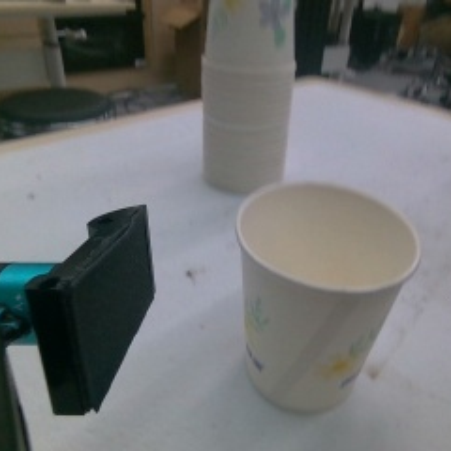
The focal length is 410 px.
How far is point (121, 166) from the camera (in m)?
0.367
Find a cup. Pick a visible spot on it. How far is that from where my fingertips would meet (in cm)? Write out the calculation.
Where the fingertips would meet: at (303, 252), depth ~ 11.4 cm
Cup: at (327, 297), depth ~ 12.6 cm
Ahead = object depth - fingertip depth = 12.6 - 11.4 = 1.2 cm
Right of the fingertips ~ 0.9 cm
Down from the fingertips ~ 1.5 cm
Distance = sqrt(ahead**2 + right**2 + down**2) = sqrt(1.2**2 + 0.9**2 + 1.5**2) = 2.1 cm
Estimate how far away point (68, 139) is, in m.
0.407
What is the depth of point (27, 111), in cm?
105.4
